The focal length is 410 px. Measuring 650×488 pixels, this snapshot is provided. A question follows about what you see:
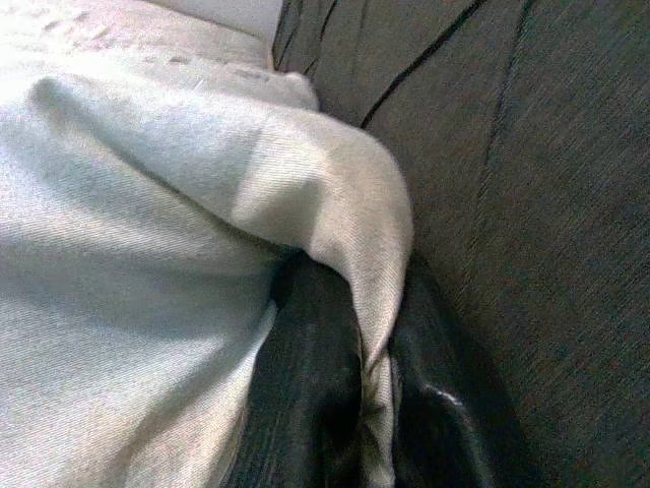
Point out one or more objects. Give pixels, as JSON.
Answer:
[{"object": "dark padded headboard", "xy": [507, 183]}]

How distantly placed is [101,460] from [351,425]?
42 millimetres

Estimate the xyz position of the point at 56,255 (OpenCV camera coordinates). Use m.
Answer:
(-0.046, 0.003, 0.072)

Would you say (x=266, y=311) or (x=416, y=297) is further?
(x=266, y=311)

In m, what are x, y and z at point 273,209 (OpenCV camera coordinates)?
(-0.008, -0.005, 0.070)

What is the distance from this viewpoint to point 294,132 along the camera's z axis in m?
0.069

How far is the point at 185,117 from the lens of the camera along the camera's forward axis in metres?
0.071

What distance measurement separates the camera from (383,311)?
0.212ft

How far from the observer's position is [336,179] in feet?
0.214

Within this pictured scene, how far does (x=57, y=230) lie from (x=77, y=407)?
30mm

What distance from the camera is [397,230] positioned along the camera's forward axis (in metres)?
0.067

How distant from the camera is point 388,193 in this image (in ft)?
0.224

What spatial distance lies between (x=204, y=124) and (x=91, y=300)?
0.127 feet

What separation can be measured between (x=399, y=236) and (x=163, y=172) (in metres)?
0.042

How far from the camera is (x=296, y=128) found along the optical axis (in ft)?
0.228

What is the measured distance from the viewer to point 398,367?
0.201 feet
